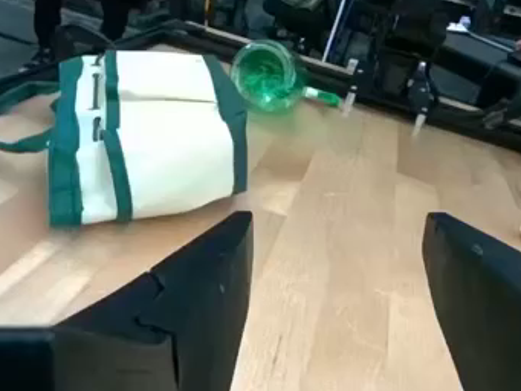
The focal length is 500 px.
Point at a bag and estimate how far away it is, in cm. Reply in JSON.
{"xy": [145, 139], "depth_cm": 35.3}
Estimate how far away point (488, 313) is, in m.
0.078
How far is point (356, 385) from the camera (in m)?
0.286
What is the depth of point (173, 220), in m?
0.384
